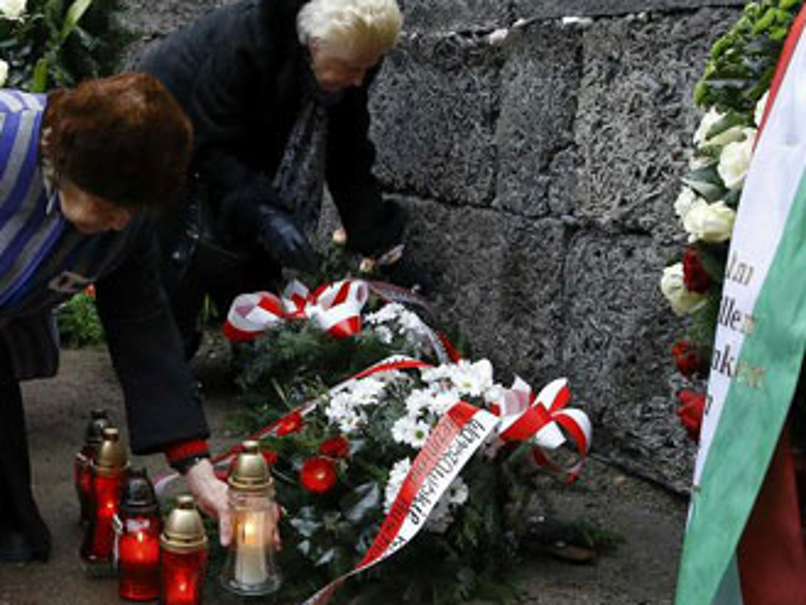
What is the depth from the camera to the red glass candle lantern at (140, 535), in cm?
301.4
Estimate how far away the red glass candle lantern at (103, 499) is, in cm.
324.0
